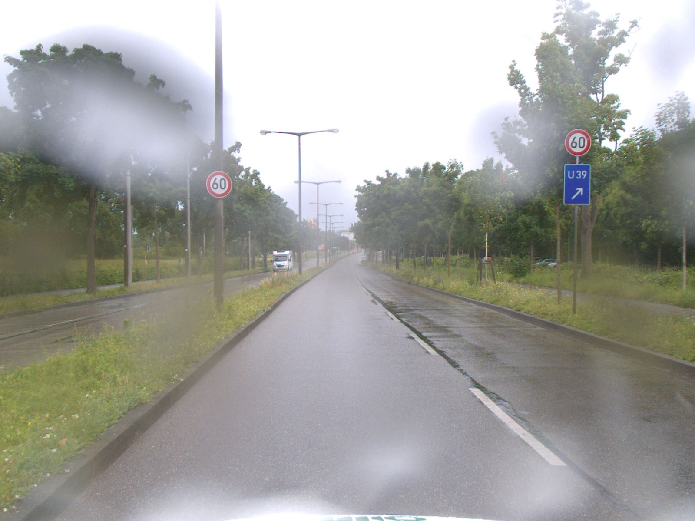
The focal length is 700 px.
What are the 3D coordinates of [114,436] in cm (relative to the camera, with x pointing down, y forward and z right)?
(125, 519, -174)

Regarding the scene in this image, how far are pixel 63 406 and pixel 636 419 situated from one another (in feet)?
17.5

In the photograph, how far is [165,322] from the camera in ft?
39.1

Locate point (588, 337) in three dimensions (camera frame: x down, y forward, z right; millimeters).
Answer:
(1437, 13819, 4706)

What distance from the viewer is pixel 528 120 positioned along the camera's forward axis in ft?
54.4

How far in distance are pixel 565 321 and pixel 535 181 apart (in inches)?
218

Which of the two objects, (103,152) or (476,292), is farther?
(103,152)

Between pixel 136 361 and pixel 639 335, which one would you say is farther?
pixel 639 335

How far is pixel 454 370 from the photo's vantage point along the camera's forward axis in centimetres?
969

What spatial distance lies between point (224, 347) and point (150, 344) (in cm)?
107

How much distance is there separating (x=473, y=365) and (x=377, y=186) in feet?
201

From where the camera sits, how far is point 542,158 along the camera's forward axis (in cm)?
1997

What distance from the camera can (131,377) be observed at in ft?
22.1

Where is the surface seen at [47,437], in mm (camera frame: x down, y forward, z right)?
(1214, 5016, -2157)

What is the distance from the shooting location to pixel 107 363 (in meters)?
8.34

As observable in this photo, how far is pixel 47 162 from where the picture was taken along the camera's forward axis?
31177 millimetres

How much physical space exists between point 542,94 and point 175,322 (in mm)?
11905

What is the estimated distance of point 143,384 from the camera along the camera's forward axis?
677cm

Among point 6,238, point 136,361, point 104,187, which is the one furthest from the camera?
point 6,238

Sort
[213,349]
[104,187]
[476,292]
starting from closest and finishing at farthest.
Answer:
[213,349], [476,292], [104,187]

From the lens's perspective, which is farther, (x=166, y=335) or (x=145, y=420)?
(x=166, y=335)

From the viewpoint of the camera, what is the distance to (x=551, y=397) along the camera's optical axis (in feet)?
25.4

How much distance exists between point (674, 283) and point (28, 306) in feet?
75.9
